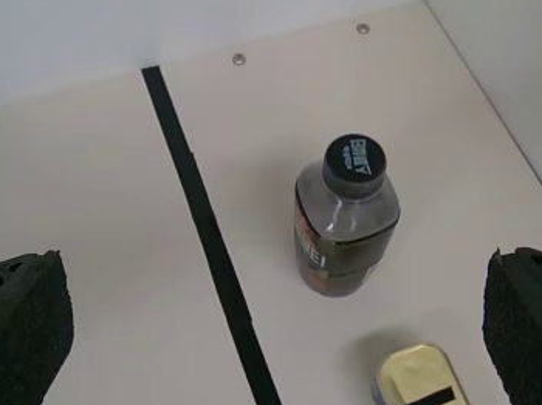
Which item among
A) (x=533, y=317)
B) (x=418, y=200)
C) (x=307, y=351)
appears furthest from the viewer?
(x=418, y=200)

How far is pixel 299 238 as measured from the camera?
0.461m

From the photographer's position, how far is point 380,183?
0.384 meters

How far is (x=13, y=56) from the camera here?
0.572m

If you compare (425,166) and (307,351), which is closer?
(307,351)

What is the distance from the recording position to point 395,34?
66.0cm

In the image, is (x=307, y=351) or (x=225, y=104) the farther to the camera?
(x=225, y=104)

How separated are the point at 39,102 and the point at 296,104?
25.0 centimetres

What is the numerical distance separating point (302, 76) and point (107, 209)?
23.6 cm

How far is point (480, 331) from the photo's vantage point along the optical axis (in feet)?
1.616

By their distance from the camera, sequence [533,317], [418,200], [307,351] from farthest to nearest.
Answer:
[418,200] > [307,351] > [533,317]

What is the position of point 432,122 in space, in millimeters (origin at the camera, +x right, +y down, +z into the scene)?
(162, -80, 601)

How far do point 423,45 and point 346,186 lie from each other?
1.117ft

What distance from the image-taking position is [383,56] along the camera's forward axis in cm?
64.5

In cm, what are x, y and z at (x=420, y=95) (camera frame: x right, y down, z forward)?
(15.4, -11.0, 62.0)

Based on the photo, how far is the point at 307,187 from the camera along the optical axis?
16.50 inches

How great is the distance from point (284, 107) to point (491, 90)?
213mm

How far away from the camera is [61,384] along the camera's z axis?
0.476 meters

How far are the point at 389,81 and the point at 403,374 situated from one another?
12.60 inches

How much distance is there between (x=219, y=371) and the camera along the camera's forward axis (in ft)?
1.572

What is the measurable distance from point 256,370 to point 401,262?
156mm

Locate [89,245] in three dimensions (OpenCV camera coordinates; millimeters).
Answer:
(-156, 37, 536)

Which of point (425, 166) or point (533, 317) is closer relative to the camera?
point (533, 317)
